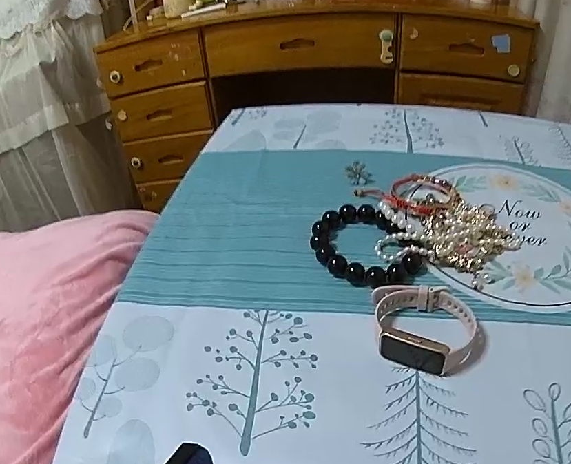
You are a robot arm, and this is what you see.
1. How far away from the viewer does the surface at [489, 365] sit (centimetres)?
about 23.2 cm
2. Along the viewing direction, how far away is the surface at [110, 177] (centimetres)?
about 133.7 cm
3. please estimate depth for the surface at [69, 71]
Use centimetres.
about 111.5 cm
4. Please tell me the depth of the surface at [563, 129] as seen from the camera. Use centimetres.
about 48.1 cm
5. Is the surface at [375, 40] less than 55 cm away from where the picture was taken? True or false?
false
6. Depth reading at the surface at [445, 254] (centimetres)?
about 30.1 cm
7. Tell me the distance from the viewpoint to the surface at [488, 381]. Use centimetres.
about 22.3 cm
